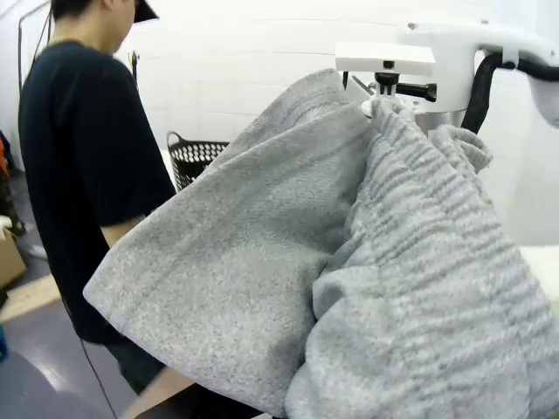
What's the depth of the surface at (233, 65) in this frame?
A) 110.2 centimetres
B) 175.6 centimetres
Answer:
B
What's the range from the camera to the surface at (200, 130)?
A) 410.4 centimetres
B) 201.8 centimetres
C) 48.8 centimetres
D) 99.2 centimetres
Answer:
B
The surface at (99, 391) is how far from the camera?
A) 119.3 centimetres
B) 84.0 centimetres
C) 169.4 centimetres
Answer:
A
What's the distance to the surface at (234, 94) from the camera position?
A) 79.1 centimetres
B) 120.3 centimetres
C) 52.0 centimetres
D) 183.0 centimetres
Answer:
D
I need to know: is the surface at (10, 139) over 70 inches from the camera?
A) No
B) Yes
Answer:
B
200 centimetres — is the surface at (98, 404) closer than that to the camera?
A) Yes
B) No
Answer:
A
